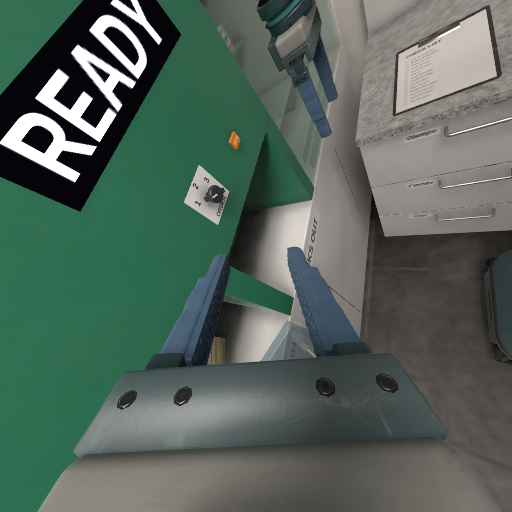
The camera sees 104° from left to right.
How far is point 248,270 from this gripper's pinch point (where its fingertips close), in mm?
533

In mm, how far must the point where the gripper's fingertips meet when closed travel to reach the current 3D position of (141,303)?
177

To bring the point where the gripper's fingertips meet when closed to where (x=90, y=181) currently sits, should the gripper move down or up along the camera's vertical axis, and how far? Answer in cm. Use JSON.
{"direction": "up", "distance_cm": 8.2}

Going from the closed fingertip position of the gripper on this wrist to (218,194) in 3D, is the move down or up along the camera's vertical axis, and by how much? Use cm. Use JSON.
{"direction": "up", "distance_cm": 10.0}

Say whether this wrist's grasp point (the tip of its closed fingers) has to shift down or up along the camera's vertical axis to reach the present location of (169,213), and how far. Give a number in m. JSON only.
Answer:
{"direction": "up", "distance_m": 0.062}

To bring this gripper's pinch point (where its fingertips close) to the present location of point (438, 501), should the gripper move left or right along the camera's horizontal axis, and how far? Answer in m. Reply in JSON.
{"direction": "right", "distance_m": 0.027}

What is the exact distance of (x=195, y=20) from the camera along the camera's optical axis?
0.311 metres

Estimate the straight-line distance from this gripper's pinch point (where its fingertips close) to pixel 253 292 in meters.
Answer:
0.262

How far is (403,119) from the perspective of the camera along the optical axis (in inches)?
24.38

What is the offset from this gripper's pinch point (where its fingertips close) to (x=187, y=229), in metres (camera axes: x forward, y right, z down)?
(0.132, -0.105, -0.043)

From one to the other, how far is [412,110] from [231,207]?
0.679 meters

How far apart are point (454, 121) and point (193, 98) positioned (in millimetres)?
742

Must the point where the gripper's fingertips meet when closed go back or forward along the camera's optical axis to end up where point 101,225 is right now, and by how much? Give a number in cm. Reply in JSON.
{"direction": "forward", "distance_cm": 5.1}

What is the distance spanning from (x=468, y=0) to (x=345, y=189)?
0.644m

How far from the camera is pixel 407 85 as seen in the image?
2.139ft

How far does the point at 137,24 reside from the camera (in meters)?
0.246

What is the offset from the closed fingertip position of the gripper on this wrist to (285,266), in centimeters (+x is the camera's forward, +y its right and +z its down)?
(44.4, 8.9, 2.9)

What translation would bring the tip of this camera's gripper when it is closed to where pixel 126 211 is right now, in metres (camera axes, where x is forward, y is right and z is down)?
(0.070, -0.156, -0.056)

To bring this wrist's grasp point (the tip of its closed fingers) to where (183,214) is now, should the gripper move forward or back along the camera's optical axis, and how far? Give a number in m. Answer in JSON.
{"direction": "forward", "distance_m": 0.127}

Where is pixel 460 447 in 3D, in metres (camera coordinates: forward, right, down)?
(0.867, 0.887, 0.831)
